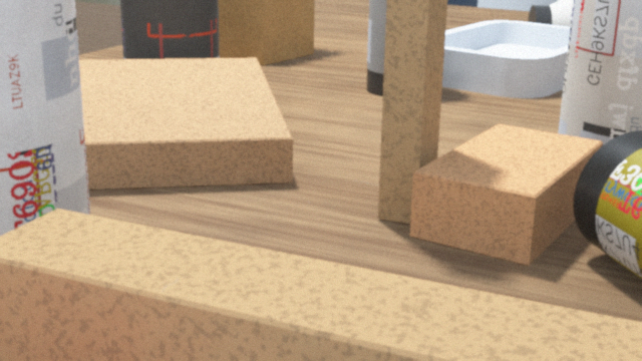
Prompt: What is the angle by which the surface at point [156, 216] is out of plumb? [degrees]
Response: 90

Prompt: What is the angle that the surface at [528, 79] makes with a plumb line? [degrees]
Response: 0

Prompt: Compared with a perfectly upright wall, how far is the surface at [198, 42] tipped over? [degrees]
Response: 0

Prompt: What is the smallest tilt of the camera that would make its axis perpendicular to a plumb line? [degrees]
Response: 19

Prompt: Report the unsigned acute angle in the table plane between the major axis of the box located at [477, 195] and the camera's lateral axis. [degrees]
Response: 57

